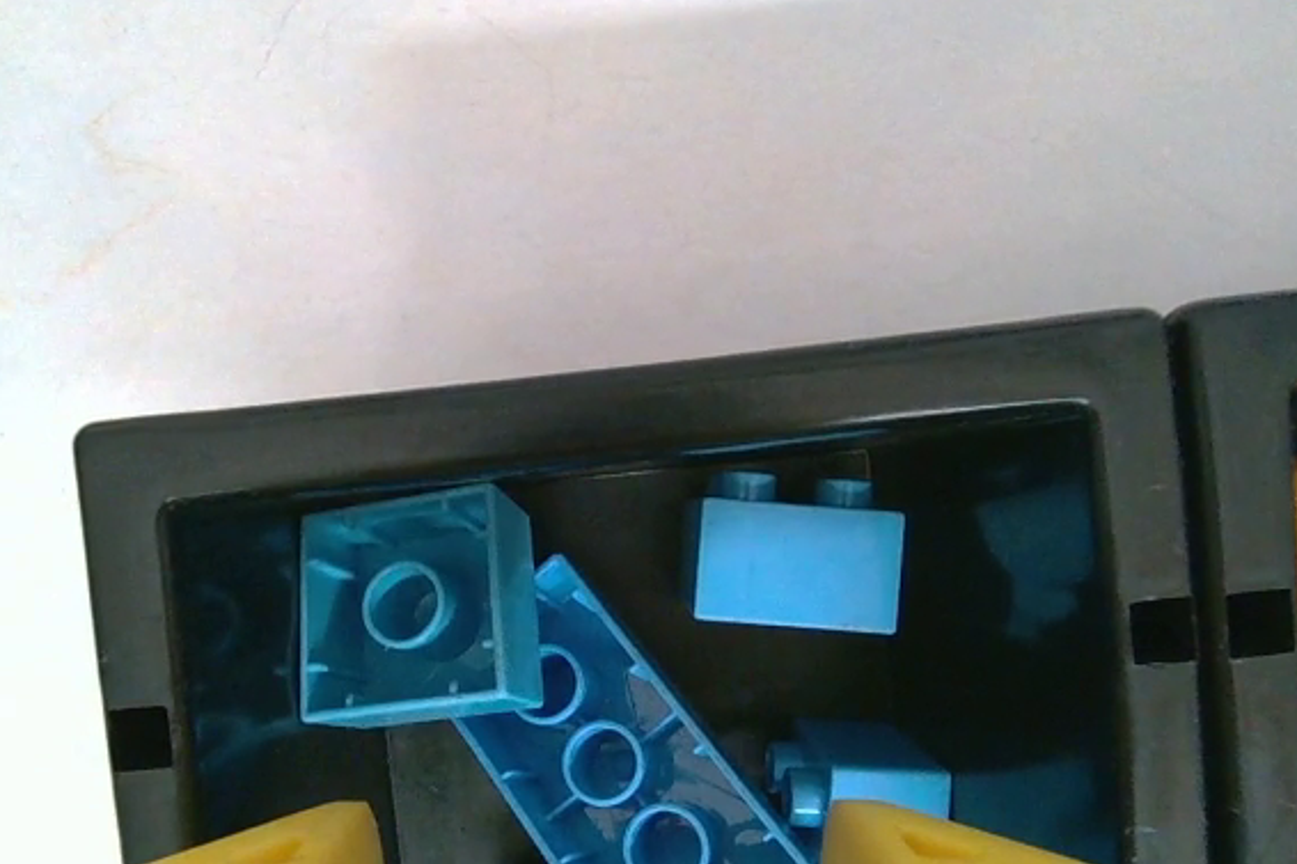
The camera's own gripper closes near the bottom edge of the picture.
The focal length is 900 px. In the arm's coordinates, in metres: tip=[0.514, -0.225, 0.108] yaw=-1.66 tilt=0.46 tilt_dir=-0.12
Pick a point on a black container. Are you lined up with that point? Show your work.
Black container: pixel (1039, 658)
Going straight down, the gripper lands at: (596, 740)
Error right in the picture ≈ 0.058 m
Error up in the picture ≈ 0.015 m
Picture right, in the arm's axes = (cos(yaw), sin(yaw)) = (cos(-1.66), sin(-1.66)) = (-0.089, -0.996)
Picture up, in the arm's axes = (-sin(yaw), cos(yaw)) = (0.996, -0.089)
Move = error right * picture right + error up * picture up = 0.058 * (-0.089, -0.996) + 0.015 * (0.996, -0.089) = (0.010, -0.059) m
Goal = tip + move = (0.514, -0.225) + (0.010, -0.059) = (0.524, -0.284) m
Length of the move = sqrt(0.010^2 + (-0.059)^2) = 0.060 m
Lined up (within 0.02 m)? 0.060 >= 0.02, so no
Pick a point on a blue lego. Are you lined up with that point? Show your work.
Blue lego: pixel (672, 858)
Going straight down, the gripper lands at: (596, 740)
Error right in the picture ≈ 0.012 m
Error up in the picture ≈ -0.019 m
Picture right, in the arm's axes = (cos(yaw), sin(yaw)) = (cos(-1.66), sin(-1.66)) = (-0.089, -0.996)
Picture up, in the arm's axes = (-sin(yaw), cos(yaw)) = (0.996, -0.089)
Move = error right * picture right + error up * picture up = 0.012 * (-0.089, -0.996) + (-0.019) * (0.996, -0.089) = (-0.020, -0.010) m
Goal = tip + move = (0.514, -0.225) + (-0.020, -0.010) = (0.494, -0.235) m
Length of the move = sqrt((-0.020)^2 + (-0.010)^2) = 0.022 m
Lined up (within 0.02 m)? 0.022 >= 0.02, so no
